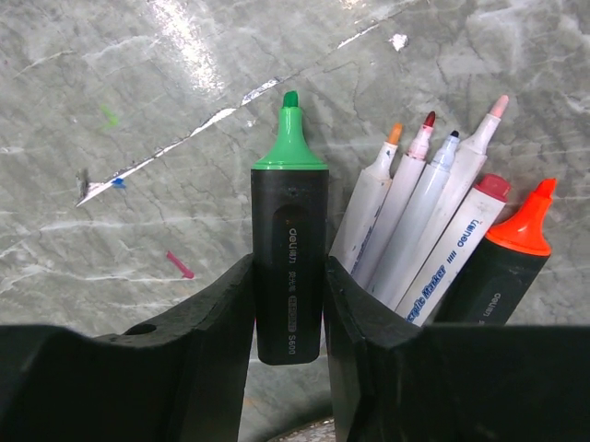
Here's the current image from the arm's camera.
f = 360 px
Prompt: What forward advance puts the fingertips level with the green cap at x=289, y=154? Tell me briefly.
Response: The axial distance from the jaws to the green cap at x=289, y=154 is 1.4 cm.

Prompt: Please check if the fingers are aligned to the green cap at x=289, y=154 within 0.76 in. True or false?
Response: false

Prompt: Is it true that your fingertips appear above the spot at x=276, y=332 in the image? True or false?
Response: True.

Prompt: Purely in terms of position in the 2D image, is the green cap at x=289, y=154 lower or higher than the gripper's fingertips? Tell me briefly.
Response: In the 2D image, the green cap at x=289, y=154 appears higher than the gripper's fingertips.

